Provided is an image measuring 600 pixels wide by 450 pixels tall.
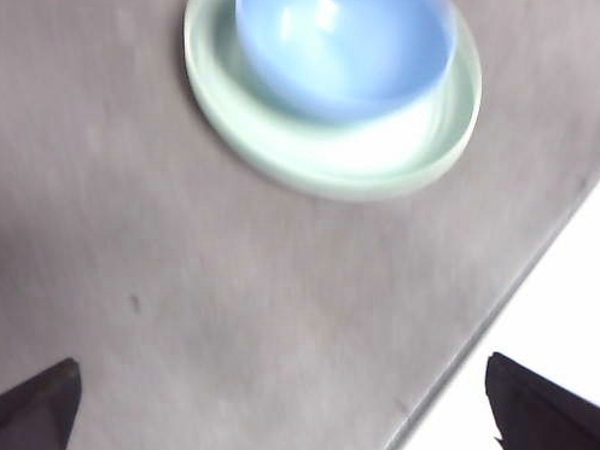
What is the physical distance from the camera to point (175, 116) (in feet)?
1.106

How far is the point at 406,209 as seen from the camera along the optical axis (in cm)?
35.8

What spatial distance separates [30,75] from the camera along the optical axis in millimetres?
323

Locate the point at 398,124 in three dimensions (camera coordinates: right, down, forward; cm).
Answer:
(6.7, -6.8, 37.8)

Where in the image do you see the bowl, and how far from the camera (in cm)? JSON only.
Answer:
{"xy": [348, 24], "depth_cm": 38.5}

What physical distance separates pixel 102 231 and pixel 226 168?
0.082m

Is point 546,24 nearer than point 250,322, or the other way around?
point 250,322

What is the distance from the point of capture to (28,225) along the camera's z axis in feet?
0.955

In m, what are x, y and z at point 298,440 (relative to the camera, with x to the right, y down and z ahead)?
(-0.001, 0.114, 0.287)

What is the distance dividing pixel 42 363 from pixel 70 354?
0.52 inches

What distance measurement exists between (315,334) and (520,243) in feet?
0.522

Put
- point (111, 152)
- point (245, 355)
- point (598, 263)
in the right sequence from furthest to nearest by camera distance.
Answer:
point (598, 263), point (111, 152), point (245, 355)

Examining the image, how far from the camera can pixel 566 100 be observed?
1.413ft

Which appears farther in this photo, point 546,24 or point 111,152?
point 546,24

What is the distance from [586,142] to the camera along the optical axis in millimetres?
420

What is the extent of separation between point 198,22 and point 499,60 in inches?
9.10

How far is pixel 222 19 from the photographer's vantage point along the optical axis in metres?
0.362

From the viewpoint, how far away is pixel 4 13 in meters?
0.333
